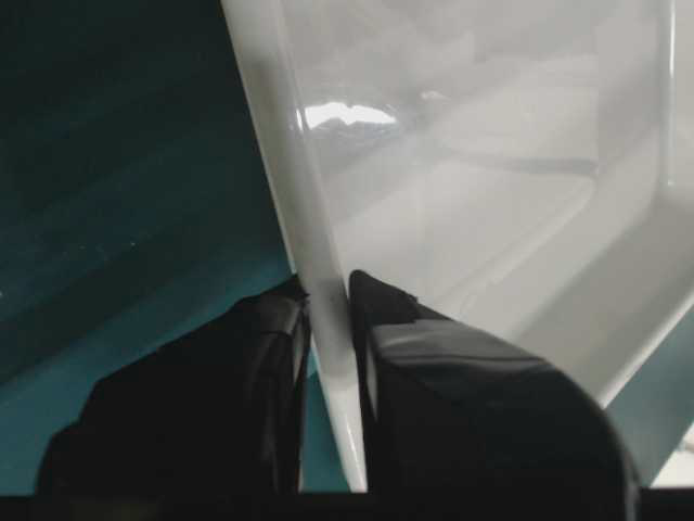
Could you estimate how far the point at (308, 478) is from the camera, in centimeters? It's about 21.9 cm away.
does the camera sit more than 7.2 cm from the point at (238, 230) yes
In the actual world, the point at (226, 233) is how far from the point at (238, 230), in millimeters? Around 4 mm.
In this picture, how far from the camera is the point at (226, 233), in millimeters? 173 mm, roughly.
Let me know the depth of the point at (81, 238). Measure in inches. I'd estimate 5.8 in.
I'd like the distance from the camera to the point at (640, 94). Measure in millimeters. Maybe 303 mm.
